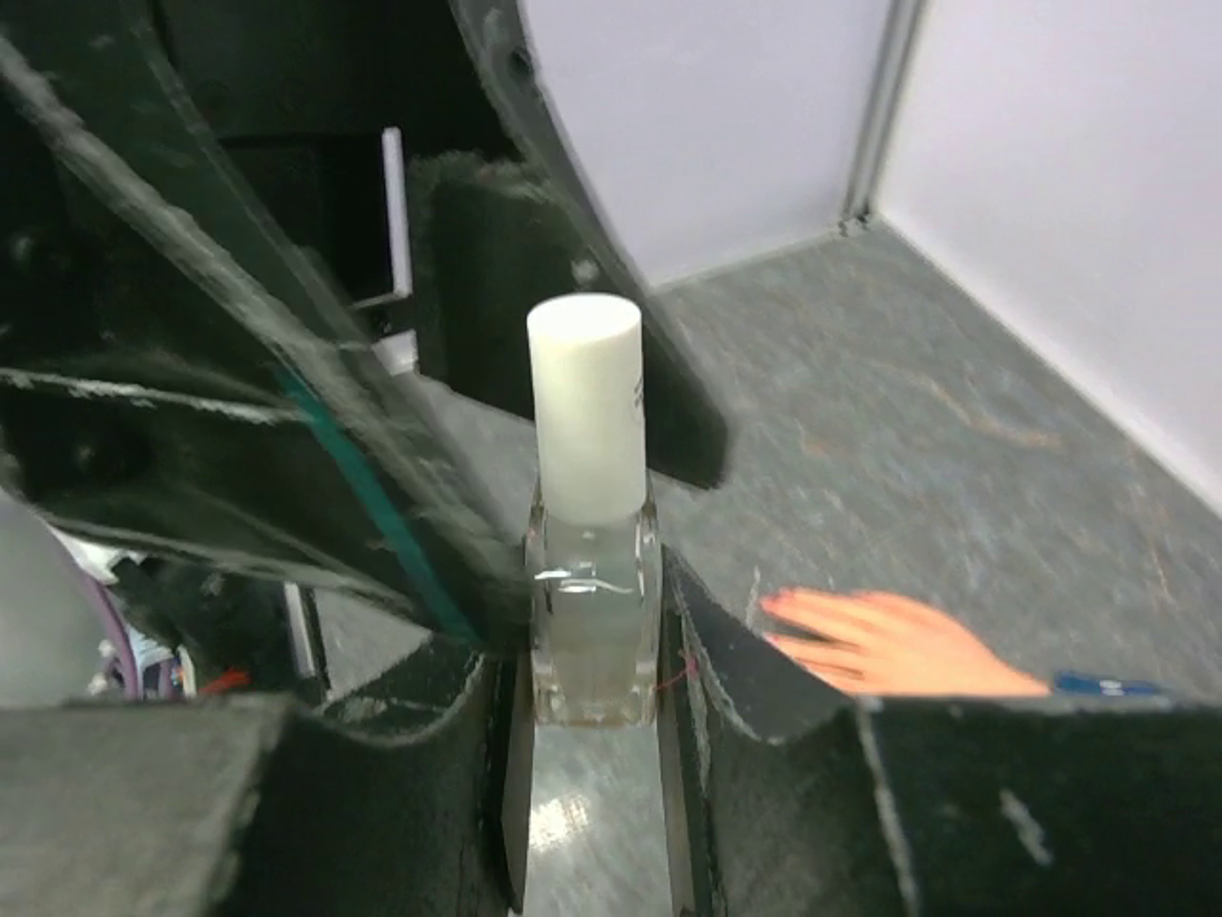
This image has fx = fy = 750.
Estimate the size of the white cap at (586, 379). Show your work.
Physical size ≈ 3.3 cm
Edge pixels: (583, 293), (592, 524)
Apparent size = √((592 − 583)² + (524 − 293)²) = 231 px
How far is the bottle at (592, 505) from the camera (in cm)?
11.5
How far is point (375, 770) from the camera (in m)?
0.04
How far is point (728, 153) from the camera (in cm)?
80.7
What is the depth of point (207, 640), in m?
0.50
